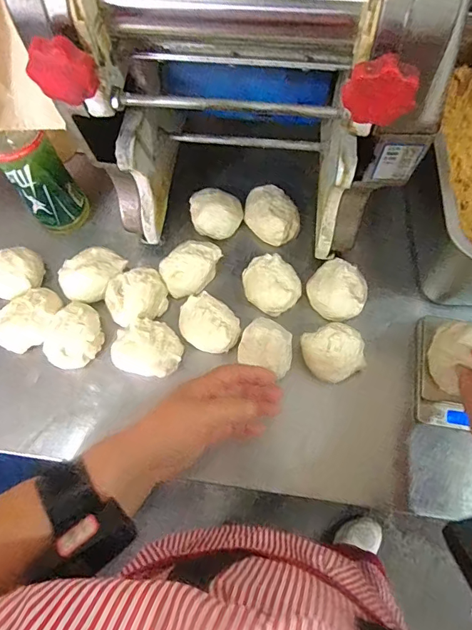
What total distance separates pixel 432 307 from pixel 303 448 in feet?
2.473

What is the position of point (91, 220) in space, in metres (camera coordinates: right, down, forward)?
(-0.201, -0.131, 0.615)

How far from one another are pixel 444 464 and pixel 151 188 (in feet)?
1.459

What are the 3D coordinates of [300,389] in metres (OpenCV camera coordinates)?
(0.172, 0.197, 1.196)

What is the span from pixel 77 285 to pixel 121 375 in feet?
0.402

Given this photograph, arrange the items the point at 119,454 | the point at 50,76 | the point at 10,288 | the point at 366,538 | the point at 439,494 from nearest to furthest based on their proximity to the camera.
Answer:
the point at 50,76 < the point at 119,454 < the point at 439,494 < the point at 10,288 < the point at 366,538

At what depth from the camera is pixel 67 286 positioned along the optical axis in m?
0.551

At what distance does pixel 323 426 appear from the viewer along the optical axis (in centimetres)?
121.6

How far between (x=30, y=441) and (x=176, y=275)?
252 mm

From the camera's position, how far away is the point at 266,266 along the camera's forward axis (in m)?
0.538

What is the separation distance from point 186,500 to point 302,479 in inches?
12.22

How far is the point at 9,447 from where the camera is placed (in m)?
0.514

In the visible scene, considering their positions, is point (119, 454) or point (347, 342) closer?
point (119, 454)

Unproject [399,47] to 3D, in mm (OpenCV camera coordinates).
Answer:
(102, -167, 276)

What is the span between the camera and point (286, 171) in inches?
25.50

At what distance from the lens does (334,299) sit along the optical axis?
52.5cm

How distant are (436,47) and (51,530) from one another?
41.5 centimetres

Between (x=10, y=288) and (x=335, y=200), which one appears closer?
(x=335, y=200)

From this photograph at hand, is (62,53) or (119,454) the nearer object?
(62,53)

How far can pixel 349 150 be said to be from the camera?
411 mm

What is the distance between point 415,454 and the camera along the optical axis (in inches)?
19.24

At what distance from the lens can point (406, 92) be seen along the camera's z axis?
0.269 metres

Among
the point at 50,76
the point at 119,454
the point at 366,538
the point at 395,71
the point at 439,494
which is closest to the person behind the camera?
the point at 395,71
